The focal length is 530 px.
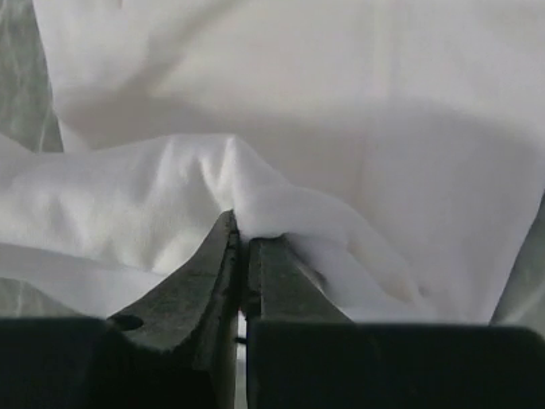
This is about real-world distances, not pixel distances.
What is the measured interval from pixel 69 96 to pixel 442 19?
0.747ft

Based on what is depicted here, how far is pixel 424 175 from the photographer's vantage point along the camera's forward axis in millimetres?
216

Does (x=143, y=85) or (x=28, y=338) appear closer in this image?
(x=28, y=338)

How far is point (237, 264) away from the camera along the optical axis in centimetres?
10.7

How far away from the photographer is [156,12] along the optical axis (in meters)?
0.262

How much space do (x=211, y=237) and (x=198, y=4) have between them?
165mm

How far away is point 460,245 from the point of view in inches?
8.56

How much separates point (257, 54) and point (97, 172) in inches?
4.01

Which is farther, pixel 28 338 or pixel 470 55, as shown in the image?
pixel 470 55

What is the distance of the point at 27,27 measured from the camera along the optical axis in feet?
1.095

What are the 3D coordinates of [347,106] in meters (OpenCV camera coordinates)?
(0.032, -0.042, 0.225)

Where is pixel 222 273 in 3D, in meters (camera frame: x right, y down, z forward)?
(-0.009, 0.012, 0.098)

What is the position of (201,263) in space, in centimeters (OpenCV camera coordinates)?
(-1.4, 1.1, 10.3)

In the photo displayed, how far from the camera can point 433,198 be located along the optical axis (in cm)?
21.7

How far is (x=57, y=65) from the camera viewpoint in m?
0.319

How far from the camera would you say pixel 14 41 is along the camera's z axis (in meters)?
0.347

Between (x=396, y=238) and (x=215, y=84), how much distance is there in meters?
0.114

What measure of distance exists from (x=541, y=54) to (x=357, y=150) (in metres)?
0.081

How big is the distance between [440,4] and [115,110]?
191 millimetres

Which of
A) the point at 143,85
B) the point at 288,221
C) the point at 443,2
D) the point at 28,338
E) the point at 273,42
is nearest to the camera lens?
the point at 28,338

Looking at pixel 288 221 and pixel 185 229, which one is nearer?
pixel 288 221

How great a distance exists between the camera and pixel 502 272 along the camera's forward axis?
0.218 metres

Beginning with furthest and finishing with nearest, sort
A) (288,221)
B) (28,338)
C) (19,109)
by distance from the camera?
(19,109)
(288,221)
(28,338)
